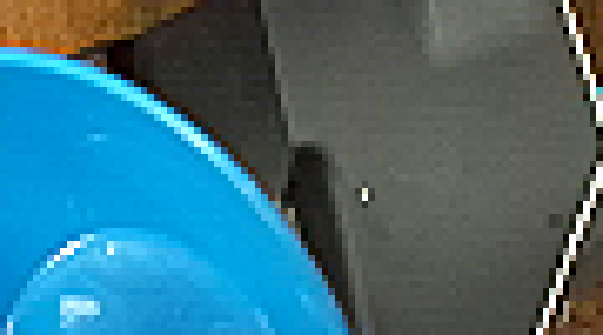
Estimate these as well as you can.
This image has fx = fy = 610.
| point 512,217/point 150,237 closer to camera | Point 150,237. |
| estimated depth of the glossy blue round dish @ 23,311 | 0.181 meters. |
